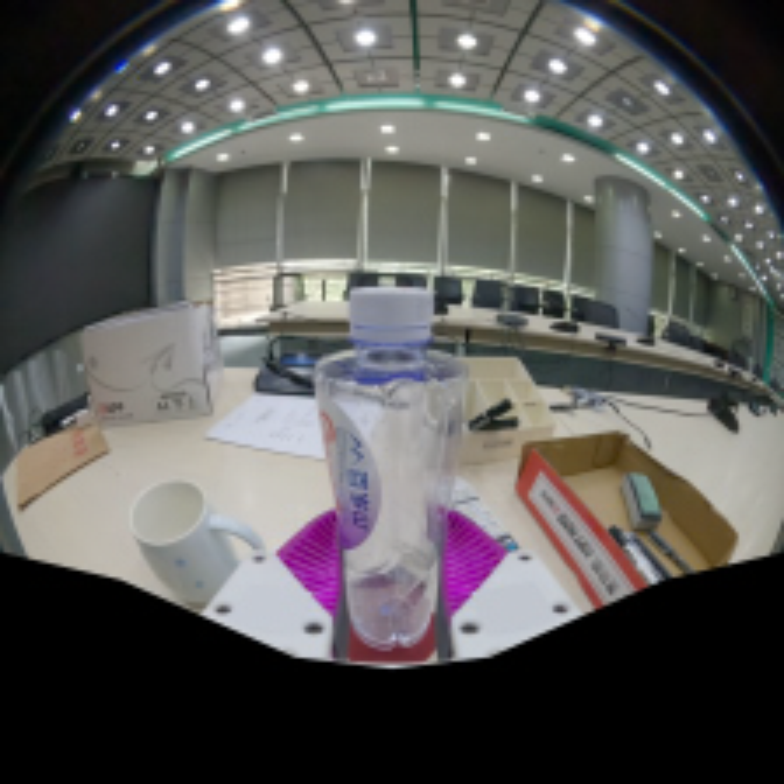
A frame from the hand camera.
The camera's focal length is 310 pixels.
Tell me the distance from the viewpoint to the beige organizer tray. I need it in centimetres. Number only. 56.5
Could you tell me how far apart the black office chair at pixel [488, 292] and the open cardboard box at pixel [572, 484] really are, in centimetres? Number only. 475.6
